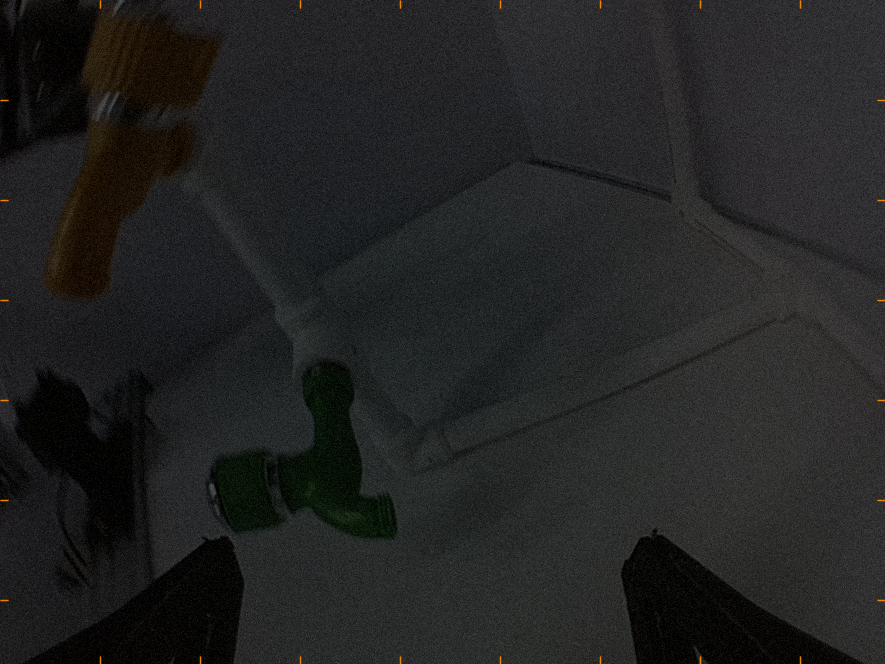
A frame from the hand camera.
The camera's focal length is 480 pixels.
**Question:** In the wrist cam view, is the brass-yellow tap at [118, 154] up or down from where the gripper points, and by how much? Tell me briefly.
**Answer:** Roughly 8.5 cm up.

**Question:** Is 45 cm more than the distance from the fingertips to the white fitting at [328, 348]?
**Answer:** Yes

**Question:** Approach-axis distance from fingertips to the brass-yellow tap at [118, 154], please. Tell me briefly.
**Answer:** The brass-yellow tap at [118, 154] is 5.5 cm ahead.

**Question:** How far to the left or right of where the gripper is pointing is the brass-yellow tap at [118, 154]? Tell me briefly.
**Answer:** Probably 8.8 cm to the left.

